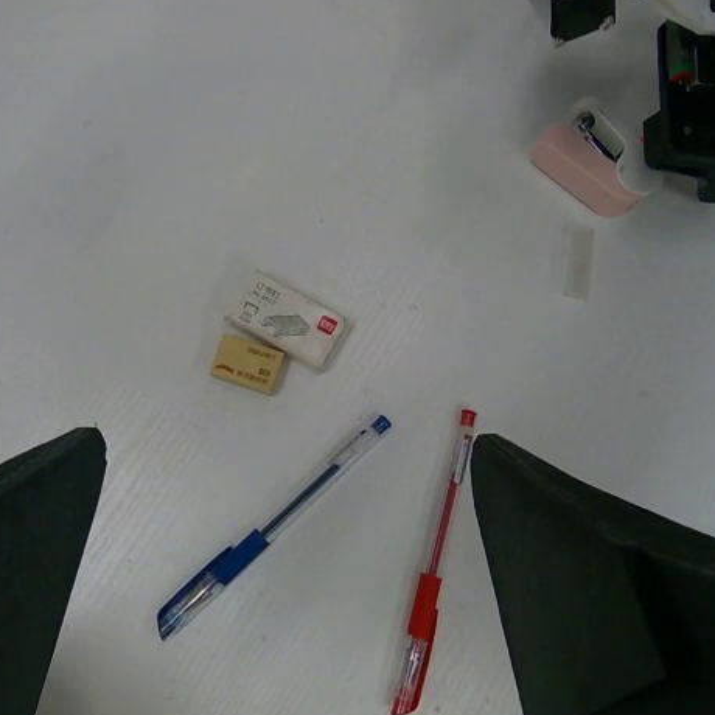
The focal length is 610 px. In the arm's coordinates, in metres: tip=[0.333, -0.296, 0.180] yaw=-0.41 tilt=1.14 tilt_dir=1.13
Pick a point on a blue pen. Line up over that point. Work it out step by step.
Blue pen: pixel (230, 560)
Going straight down, the gripper lands at: (272, 489)
Error right in the picture: about -0.019 m
Error up in the picture: about -0.033 m
Picture right, in the arm's axes = (cos(yaw), sin(yaw)) = (cos(-0.41), sin(-0.41)) = (0.917, -0.399)
Picture up, in the arm's axes = (-sin(yaw), cos(yaw)) = (0.399, 0.917)
Move = error right * picture right + error up * picture up = -0.019 * (0.917, -0.399) + (-0.033) * (0.399, 0.917) = (-0.031, -0.023) m
New position = tip + move = (0.333, -0.296) + (-0.031, -0.023) = (0.302, -0.319) m
Distance to move = sqrt((-0.031)^2 + (-0.023)^2) = 0.039 m
Lined up before the move (within 0.02 m)? 0.039 >= 0.02, so no
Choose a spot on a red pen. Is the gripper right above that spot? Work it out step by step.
Red pen: pixel (428, 589)
Going straight down, the gripper lands at: (272, 489)
Error right in the picture: about 0.075 m
Error up in the picture: about -0.047 m
Picture right, in the arm's axes = (cos(yaw), sin(yaw)) = (cos(-0.41), sin(-0.41)) = (0.917, -0.399)
Picture up, in the arm's axes = (-sin(yaw), cos(yaw)) = (0.399, 0.917)
Move = error right * picture right + error up * picture up = 0.075 * (0.917, -0.399) + (-0.047) * (0.399, 0.917) = (0.050, -0.073) m
New position = tip + move = (0.333, -0.296) + (0.050, -0.073) = (0.383, -0.369) m
Distance to move = sqrt(0.050^2 + (-0.073)^2) = 0.088 m
Lined up (within 0.02 m)? 0.088 >= 0.02, so no
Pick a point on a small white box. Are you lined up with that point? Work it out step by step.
Small white box: pixel (275, 314)
Going straight down, the gripper lands at: (272, 489)
Error right in the picture: about 0.000 m
Error up in the picture: about 0.084 m
Picture right, in the arm's axes = (cos(yaw), sin(yaw)) = (cos(-0.41), sin(-0.41)) = (0.917, -0.399)
Picture up, in the arm's axes = (-sin(yaw), cos(yaw)) = (0.399, 0.917)
Move = error right * picture right + error up * picture up = 0.000 * (0.917, -0.399) + 0.084 * (0.399, 0.917) = (0.034, 0.077) m
New position = tip + move = (0.333, -0.296) + (0.034, 0.077) = (0.367, -0.219) m
Distance to move = sqrt(0.034^2 + 0.077^2) = 0.084 m
Lined up (within 0.02 m)? 0.084 >= 0.02, so no
